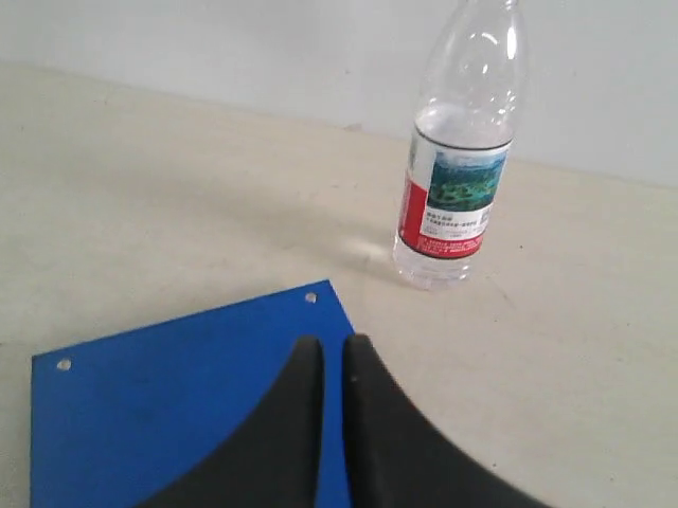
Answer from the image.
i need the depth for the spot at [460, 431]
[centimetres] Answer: 31.2
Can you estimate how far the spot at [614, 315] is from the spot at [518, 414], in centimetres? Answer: 13.1
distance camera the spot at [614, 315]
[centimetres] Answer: 39.5
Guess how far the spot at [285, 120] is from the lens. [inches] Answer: 25.2
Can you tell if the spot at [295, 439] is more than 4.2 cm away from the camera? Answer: yes
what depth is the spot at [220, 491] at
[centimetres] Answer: 6.3
